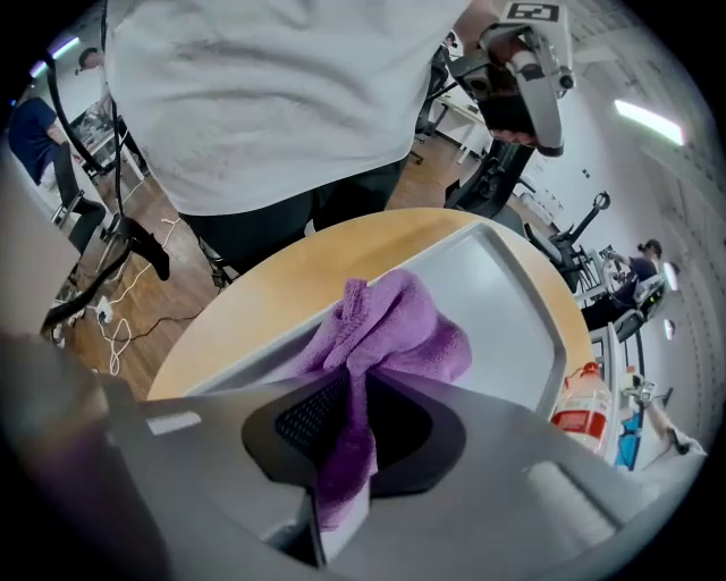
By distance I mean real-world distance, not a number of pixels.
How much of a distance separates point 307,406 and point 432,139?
361.6cm

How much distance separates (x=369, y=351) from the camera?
106 mm

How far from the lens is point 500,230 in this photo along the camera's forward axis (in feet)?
0.857

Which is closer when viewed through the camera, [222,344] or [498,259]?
[222,344]

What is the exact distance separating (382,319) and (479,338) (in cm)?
11.3

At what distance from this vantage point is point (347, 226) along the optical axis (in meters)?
0.181

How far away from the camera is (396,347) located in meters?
0.111

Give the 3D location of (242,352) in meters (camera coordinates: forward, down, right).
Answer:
(0.112, 0.052, -0.094)

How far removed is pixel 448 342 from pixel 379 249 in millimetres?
112

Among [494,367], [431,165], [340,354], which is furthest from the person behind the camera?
[431,165]

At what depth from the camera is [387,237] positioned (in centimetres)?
18.6

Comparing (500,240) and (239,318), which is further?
(500,240)

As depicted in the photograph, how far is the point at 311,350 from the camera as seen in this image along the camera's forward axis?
110 mm

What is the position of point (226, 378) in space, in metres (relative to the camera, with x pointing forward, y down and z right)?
(0.096, 0.068, -0.100)

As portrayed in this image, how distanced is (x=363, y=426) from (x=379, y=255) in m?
0.149

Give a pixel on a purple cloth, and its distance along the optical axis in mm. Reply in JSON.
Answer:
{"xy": [391, 330], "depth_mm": 111}

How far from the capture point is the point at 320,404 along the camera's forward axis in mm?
76

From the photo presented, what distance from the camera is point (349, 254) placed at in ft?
0.549
